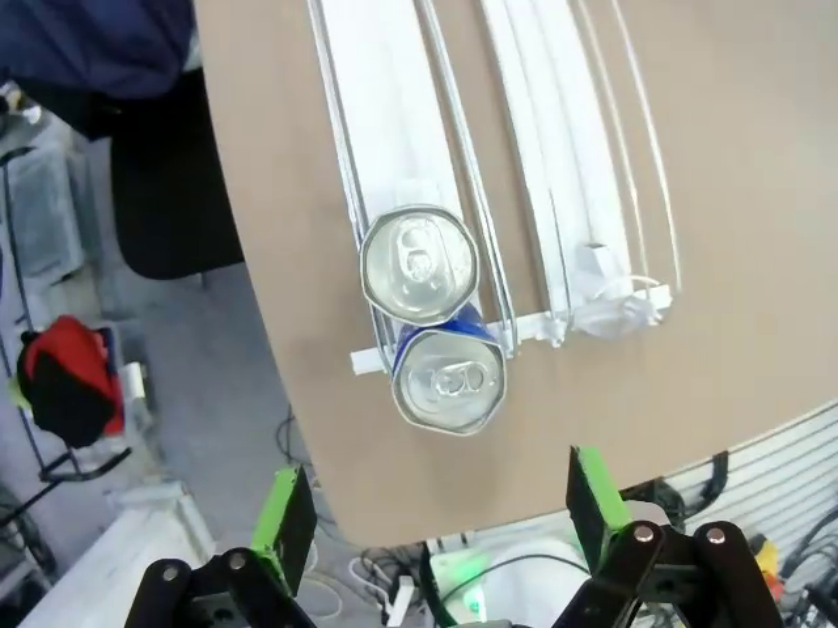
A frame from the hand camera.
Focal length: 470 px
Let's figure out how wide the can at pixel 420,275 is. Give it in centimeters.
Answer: approx. 4.9cm
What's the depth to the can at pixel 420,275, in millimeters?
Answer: approx. 196mm
